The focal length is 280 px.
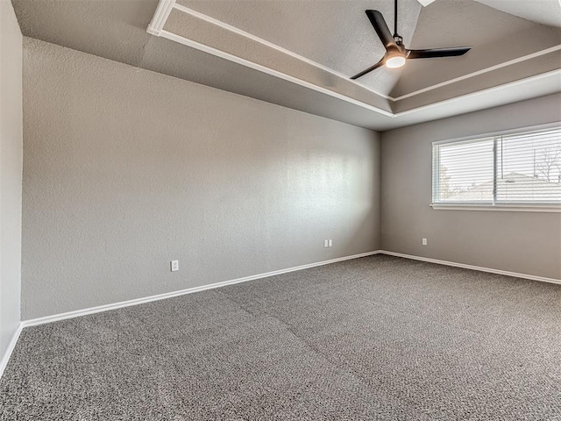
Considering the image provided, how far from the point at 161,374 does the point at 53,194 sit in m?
1.90

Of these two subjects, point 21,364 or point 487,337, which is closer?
point 21,364

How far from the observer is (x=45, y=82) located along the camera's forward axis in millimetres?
2439

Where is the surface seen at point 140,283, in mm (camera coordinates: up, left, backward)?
(-775, 1480, -2939)

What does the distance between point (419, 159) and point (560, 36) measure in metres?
2.32

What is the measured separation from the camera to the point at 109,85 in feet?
8.97

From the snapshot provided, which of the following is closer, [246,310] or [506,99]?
[246,310]

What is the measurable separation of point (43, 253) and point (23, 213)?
380 millimetres

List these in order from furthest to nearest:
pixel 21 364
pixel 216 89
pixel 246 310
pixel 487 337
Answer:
pixel 216 89 > pixel 246 310 > pixel 487 337 > pixel 21 364

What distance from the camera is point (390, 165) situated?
17.8 ft

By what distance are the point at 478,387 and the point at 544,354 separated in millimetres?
790

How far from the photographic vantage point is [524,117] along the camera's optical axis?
3828 mm

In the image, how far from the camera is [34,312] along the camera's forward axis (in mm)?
2410

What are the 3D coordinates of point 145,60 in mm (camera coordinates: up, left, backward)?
(1483, 1327, -2738)

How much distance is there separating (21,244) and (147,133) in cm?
148

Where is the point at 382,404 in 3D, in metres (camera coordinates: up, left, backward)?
(-1.02, -0.54, -1.46)

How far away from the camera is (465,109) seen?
4.13 meters

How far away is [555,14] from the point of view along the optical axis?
2648 millimetres

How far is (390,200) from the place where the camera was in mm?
5449

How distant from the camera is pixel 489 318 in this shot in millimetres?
2533

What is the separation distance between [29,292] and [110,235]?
0.75 m

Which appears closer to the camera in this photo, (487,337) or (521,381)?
(521,381)

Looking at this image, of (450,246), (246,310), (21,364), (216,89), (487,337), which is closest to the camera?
(21,364)
